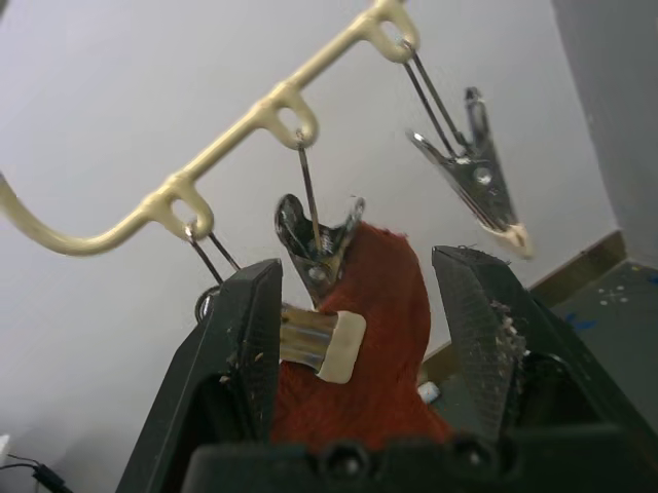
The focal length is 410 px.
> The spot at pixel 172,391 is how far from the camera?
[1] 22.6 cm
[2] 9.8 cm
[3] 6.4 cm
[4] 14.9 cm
3
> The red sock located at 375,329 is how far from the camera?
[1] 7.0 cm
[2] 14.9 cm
2
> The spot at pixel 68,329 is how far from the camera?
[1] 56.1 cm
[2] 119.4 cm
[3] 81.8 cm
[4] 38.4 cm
3
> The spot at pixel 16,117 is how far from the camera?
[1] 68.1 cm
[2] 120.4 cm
1
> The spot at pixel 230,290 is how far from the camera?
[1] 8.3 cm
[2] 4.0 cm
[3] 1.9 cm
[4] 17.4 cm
1
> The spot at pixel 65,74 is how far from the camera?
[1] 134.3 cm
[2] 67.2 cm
2
